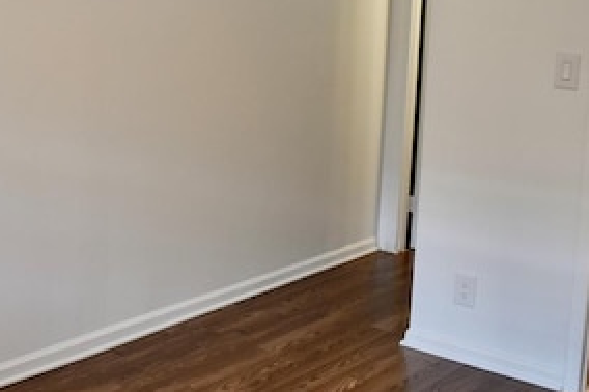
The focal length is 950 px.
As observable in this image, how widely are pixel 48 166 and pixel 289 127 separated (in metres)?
1.45

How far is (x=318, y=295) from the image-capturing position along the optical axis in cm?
454

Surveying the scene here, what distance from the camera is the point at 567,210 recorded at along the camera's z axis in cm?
358

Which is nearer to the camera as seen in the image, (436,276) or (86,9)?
(86,9)

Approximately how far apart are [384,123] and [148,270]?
1828mm

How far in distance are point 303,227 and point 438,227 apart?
3.29 ft

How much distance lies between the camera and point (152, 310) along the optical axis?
391 cm

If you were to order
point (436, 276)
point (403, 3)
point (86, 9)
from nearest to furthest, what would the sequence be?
point (86, 9) → point (436, 276) → point (403, 3)

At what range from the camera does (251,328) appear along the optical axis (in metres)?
4.06

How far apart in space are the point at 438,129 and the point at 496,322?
770mm

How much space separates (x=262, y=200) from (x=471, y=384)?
1269 mm

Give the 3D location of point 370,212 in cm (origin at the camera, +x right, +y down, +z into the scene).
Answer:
(40, 8, 524)

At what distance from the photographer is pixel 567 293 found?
11.9 feet

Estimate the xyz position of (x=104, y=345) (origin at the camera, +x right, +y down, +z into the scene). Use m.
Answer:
(-0.74, 0.58, 3.70)

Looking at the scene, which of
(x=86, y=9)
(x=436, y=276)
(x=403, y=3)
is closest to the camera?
(x=86, y=9)

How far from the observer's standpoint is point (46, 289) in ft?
11.3

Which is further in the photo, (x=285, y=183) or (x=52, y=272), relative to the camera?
(x=285, y=183)

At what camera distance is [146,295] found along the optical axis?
3.87 metres

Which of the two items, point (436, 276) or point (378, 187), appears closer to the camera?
point (436, 276)

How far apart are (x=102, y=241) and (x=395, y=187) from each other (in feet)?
6.71

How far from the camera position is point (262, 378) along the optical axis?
11.7 feet

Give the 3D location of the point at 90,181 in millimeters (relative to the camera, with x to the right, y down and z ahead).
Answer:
(-762, -52, 3501)

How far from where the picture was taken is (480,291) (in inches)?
151
